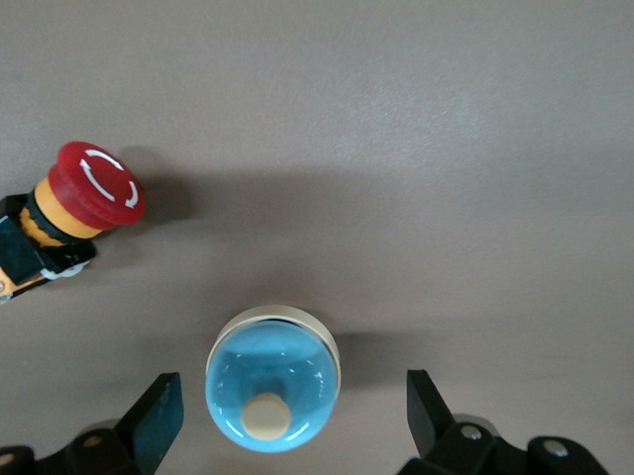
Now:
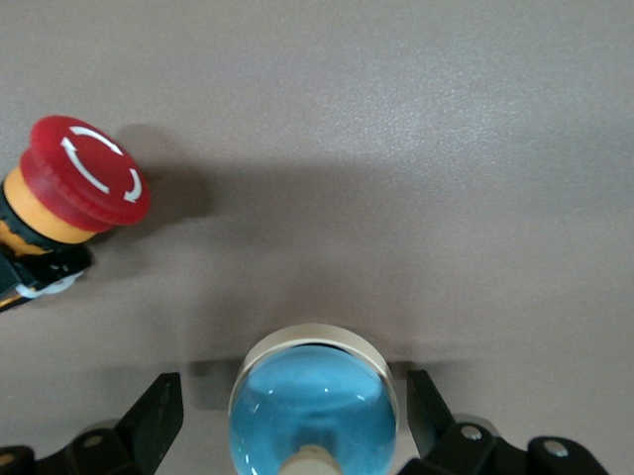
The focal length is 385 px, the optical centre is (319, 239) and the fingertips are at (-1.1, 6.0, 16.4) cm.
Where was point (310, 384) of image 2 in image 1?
[268, 348]
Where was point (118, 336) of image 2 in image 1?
[115, 314]
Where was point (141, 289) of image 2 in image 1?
[134, 276]
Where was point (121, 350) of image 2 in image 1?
[117, 325]
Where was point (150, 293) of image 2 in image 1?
[141, 279]
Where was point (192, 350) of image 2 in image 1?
[176, 326]
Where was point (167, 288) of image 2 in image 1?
[156, 275]
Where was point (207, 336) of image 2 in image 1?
[188, 315]
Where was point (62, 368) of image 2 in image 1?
[69, 339]
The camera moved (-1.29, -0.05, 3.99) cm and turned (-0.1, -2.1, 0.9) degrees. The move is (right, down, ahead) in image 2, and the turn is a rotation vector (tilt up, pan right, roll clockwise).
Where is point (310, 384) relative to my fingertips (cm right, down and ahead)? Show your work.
In image 1: (268, 348)
Lens distortion: small
Corrected for the turn = (268, 348) rotated by (0.1, 2.1, -0.9) degrees = (284, 348)
Parallax in y = 348 - 384 = -36 px
Pixels from centre = 348 - 239 = 109 px
Depth = (focal length * move down - pixels from centre * move ahead) / parallax = (385 * (-0.05) - 109 * 3.99) / (-36) = (-19.25 - 434.91) / (-36) = -454.16 / (-36) = 12.6 cm
Right of the camera = (x - centre x) * depth / focal length = (310 - 319) * 12.6 / 385 = -0.3 cm
Down from the camera = (y - centre y) * depth / focal length = (384 - 239) * 12.6 / 385 = 4.7 cm
From the fingertips = (right, down, depth) - fingertips = (-0.3, 4.7, 12.6) - (-1.1, 6.0, 16.4) = (0.8, -1.3, -3.8) cm
Is that point where the fingertips would close? maybe
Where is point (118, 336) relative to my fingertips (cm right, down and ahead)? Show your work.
In image 1: (115, 314)
Lens distortion: small
Corrected for the turn = (115, 314) rotated by (0.1, 2.1, -0.9) degrees = (134, 315)
Parallax in y = 315 - 336 = -21 px
Pixels from centre = 315 - 239 = 76 px
Depth = (focal length * move down - pixels from centre * move ahead) / parallax = (385 * (-0.05) - 76 * 3.99) / (-21) = (-19.25 - 303.24) / (-21) = -322.49 / (-21) = 15.4 cm
Right of the camera = (x - centre x) * depth / focal length = (118 - 319) * 15.4 / 385 = -8.0 cm
Down from the camera = (y - centre y) * depth / focal length = (336 - 239) * 15.4 / 385 = 3.9 cm
From the fingertips = (right, down, depth) - fingertips = (-8.0, 3.9, 15.4) - (-1.1, 6.0, 16.4) = (-6.9, -2.1, -1.0) cm
Is that point where the fingertips would close? no
